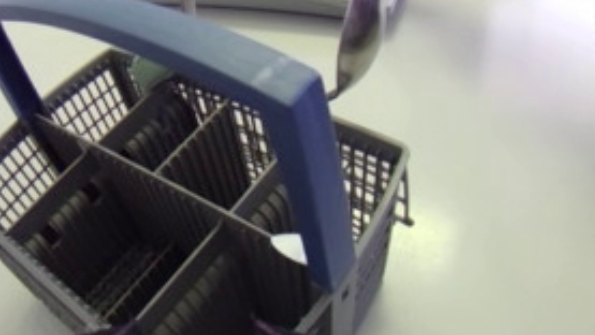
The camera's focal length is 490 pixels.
Would you say the spot at pixel [31, 31] sits under 300 mm away from the camera? nope
Would you say the spot at pixel [327, 86] sits under 350 mm away from the camera? nope
Would you say the blue handle at pixel [151, 39] sits under 80 mm away from the camera? nope
Would you say the spot at pixel [518, 243] sits under 410 mm away from the camera? yep
Would you say the spot at pixel [312, 209] sits under 99 mm away from the camera? nope
Would you say the spot at pixel [91, 226] sits under 500 mm away from the camera? yep
